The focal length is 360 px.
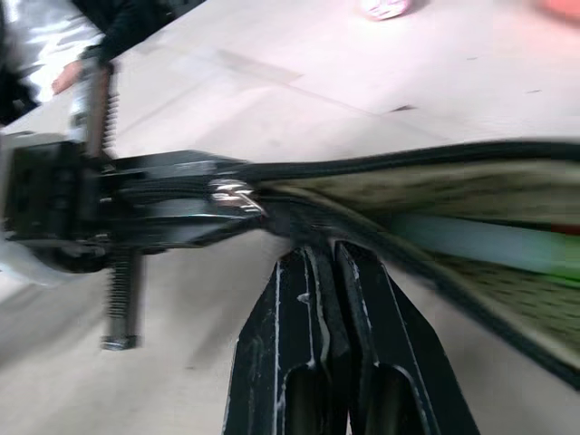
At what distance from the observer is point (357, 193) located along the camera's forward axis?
0.090m

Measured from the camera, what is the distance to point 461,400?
0.180ft

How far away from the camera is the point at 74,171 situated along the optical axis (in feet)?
0.410

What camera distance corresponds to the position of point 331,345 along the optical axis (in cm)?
6.2

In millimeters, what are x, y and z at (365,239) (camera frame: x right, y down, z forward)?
(20, 5, 90)

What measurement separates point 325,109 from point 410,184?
20.3 centimetres

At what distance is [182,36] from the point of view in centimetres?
47.1

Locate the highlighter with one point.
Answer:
[471, 242]

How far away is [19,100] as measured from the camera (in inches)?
34.06

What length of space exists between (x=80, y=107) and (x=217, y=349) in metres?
0.122

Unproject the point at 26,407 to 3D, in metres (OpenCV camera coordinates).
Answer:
(-0.139, 0.100, 0.188)

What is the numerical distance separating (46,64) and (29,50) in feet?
0.153

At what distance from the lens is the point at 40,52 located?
2.813 feet

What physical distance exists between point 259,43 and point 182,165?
1.031 feet

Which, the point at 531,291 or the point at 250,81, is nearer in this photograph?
the point at 531,291

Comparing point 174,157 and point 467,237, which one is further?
point 174,157

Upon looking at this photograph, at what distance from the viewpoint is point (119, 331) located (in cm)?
13.9

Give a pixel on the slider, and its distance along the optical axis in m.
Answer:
(233,194), 0.091 m

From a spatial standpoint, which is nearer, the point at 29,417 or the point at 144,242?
the point at 144,242
